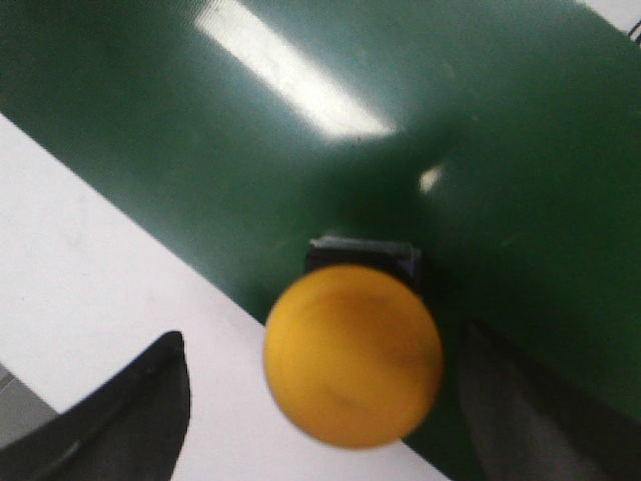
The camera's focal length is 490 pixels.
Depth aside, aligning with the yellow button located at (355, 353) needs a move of 0.00 metres right and 0.01 metres up.
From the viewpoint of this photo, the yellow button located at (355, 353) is 0.10 metres away.
